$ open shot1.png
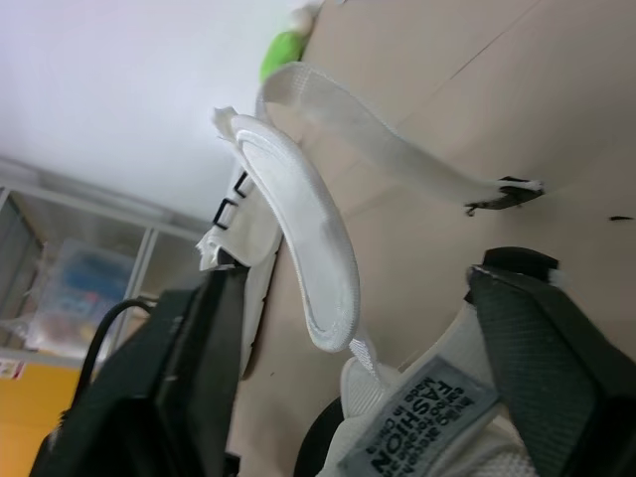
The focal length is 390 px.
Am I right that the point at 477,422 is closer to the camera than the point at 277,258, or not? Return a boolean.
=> True
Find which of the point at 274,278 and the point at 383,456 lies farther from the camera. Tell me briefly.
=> My answer is the point at 274,278.
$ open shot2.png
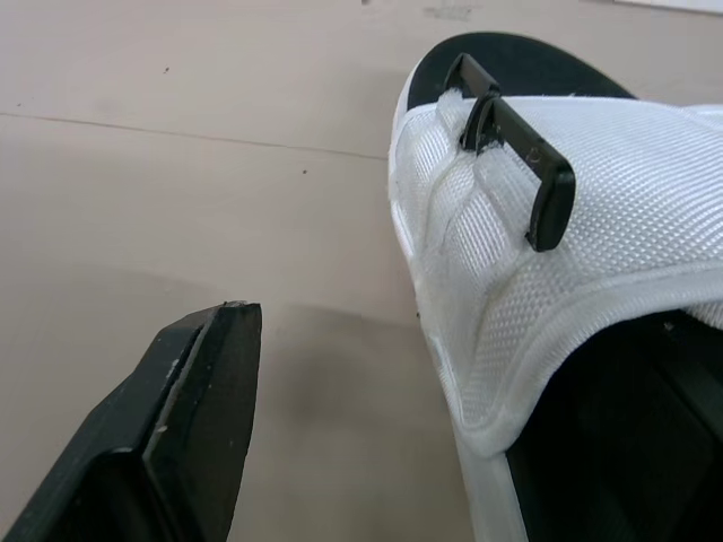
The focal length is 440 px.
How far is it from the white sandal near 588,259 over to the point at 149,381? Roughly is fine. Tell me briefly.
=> They're about 3in apart.
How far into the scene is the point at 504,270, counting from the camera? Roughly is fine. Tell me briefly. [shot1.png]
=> 4in or so.
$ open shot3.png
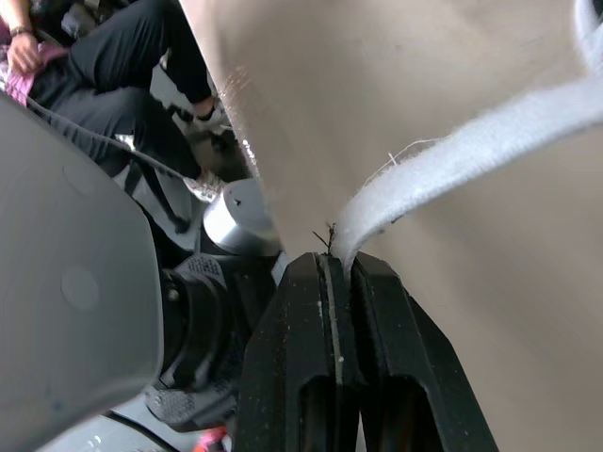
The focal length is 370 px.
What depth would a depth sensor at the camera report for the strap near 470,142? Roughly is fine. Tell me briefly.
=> It's about 3in away.
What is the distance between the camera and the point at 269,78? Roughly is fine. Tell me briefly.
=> Estimated at 9in.
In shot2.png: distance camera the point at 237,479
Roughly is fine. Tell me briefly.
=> Its depth is about 3in.
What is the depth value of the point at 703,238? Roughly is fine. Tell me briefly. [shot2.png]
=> 3in.
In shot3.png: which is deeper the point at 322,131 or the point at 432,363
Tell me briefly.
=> Probably the point at 322,131.
